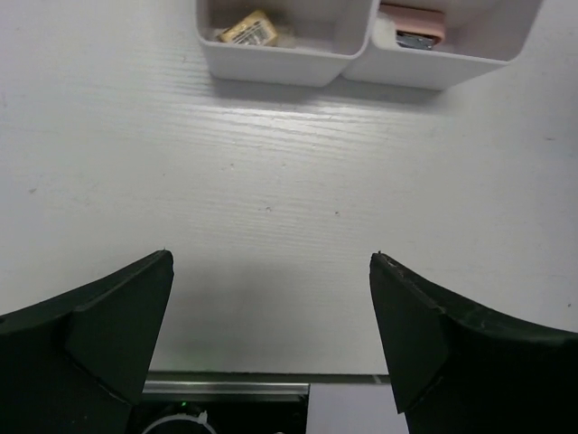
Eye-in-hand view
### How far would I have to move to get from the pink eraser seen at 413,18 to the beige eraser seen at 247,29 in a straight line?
4.6 inches

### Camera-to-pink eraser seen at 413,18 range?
9.7 inches

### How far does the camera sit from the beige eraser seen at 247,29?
9.0 inches

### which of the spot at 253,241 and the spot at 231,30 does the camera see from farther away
The spot at 253,241

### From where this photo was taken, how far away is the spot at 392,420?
12.0 inches

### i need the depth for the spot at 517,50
8.0 inches

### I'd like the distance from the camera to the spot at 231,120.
10.3 inches

